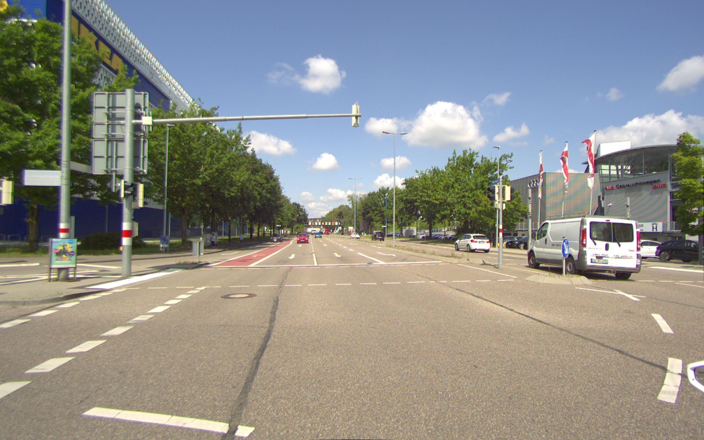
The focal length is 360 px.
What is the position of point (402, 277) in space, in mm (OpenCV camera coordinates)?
(1603, 1771, 12060)

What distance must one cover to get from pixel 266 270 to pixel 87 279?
6015 millimetres

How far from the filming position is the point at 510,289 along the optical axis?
31.6 ft

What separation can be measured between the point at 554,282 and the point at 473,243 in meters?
19.9

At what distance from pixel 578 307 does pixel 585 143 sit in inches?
923

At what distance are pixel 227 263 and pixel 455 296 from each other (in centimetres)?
1403

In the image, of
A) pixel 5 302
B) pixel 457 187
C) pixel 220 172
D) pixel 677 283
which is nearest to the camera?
pixel 5 302

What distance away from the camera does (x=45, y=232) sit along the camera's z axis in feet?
119

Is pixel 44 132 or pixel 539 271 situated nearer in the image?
pixel 539 271

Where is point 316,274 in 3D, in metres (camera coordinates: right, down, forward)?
(-1.43, 1.86, 13.52)

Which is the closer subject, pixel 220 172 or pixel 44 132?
pixel 44 132

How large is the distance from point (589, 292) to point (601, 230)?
560 centimetres

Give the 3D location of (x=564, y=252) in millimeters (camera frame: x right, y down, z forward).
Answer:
(6375, 880, 10975)

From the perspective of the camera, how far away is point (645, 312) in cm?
697

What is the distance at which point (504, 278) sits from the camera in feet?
38.2

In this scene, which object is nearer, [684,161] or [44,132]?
[684,161]

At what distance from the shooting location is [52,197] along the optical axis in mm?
23363

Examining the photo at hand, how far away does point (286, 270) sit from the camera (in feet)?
48.9

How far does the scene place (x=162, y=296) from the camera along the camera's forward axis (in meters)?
8.98

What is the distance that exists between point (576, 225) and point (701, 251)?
49.5 ft

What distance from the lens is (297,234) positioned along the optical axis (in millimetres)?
54445

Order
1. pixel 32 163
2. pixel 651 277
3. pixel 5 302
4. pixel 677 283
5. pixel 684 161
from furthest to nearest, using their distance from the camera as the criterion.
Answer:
pixel 32 163, pixel 684 161, pixel 651 277, pixel 677 283, pixel 5 302

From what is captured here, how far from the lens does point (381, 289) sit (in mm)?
9857
